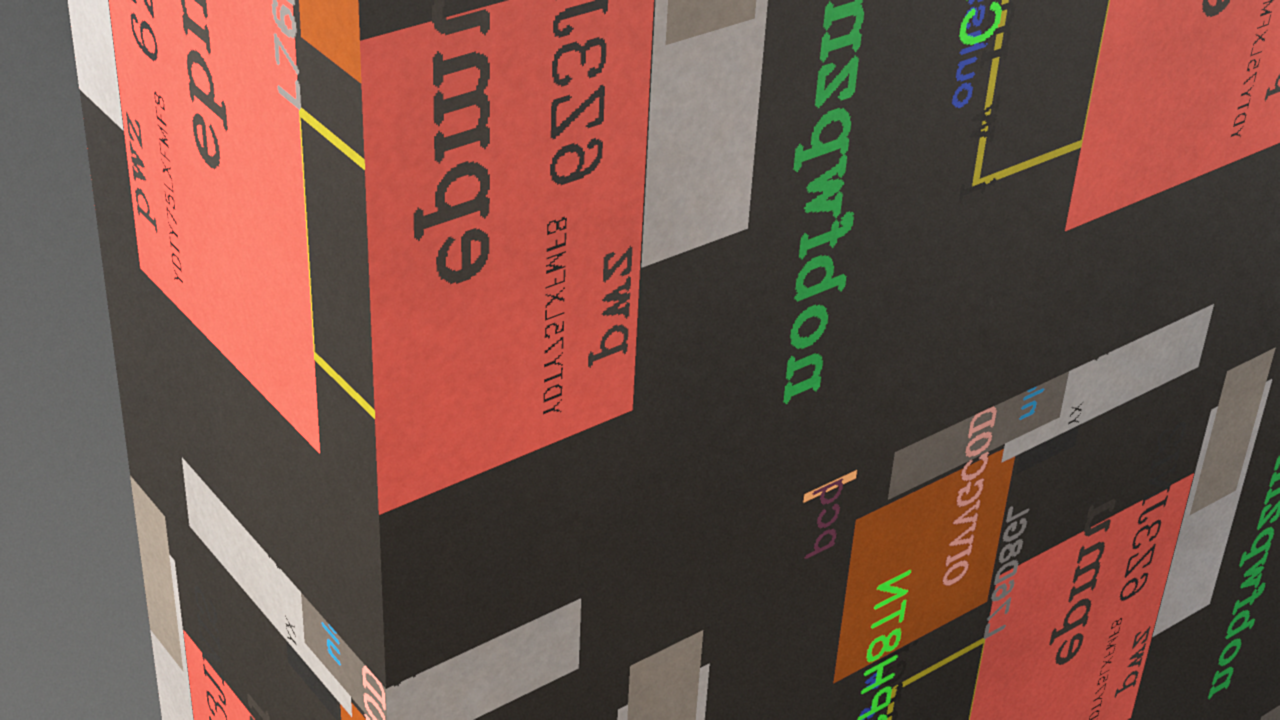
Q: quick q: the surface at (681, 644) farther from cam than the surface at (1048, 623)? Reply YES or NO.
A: NO
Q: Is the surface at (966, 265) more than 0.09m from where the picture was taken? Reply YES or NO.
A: YES
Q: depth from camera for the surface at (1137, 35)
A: 0.193m
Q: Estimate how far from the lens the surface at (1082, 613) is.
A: 0.247m
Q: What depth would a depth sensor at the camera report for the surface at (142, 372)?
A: 0.199m
